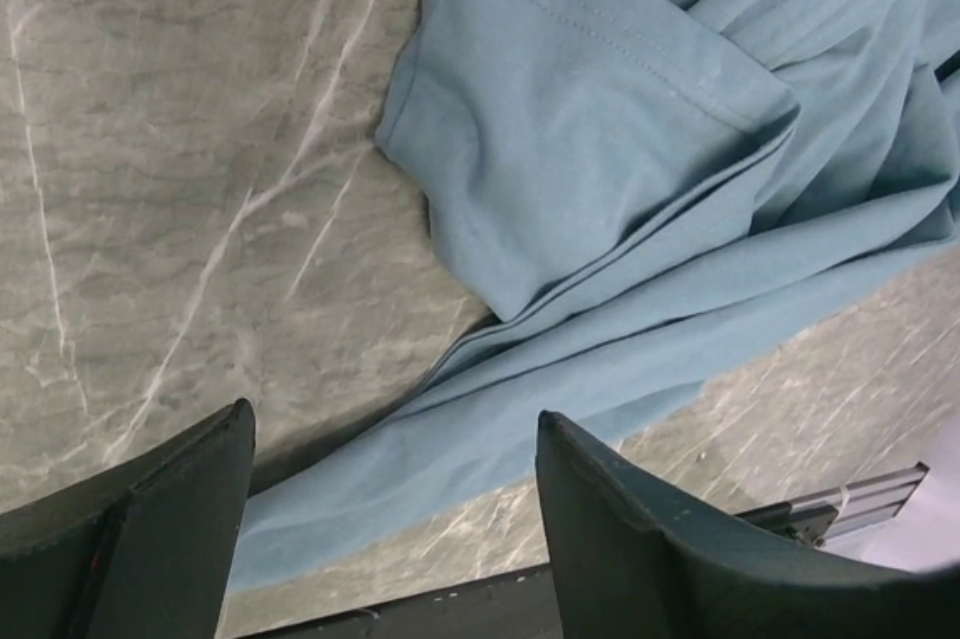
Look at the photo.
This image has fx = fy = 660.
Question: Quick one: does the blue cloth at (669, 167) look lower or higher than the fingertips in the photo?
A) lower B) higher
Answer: B

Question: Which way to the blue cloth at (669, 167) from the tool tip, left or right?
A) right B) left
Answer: A

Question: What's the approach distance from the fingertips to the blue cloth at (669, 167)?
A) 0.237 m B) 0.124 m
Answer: B

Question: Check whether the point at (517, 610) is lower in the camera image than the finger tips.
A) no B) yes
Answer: B

